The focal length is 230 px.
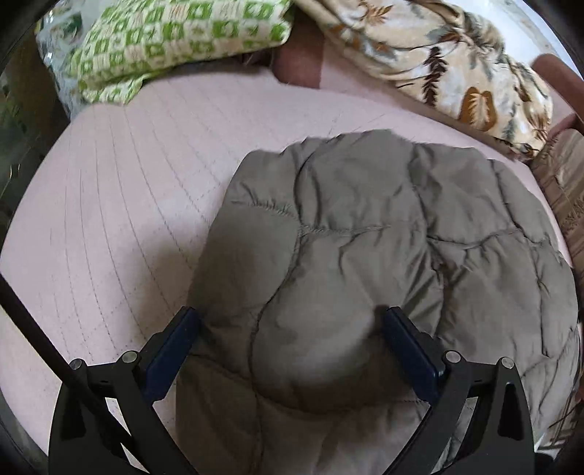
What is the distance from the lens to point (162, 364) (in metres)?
0.067

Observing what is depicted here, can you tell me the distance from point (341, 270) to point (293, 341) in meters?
0.039

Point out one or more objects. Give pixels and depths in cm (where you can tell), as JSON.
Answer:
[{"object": "pink quilted bedcover", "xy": [120, 204], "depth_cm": 19.7}, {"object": "green patterned pillow", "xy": [175, 40]}]

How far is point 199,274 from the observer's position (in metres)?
0.113

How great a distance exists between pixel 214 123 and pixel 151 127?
10.6cm

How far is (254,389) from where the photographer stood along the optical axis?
8.4 centimetres

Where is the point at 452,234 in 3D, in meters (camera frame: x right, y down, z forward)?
(0.087, -0.005, 0.098)

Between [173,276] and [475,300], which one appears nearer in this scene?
[475,300]

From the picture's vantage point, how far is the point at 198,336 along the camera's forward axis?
0.100 metres

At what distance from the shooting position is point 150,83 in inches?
12.32

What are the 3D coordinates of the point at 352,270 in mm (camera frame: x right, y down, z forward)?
(29, 12, 103)

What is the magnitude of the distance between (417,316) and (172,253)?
0.188m

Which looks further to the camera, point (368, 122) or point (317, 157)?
point (368, 122)

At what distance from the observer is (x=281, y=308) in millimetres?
96

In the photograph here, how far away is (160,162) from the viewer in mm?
227

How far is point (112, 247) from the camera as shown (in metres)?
0.174

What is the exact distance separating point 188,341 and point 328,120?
331mm

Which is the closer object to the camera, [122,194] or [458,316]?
[458,316]
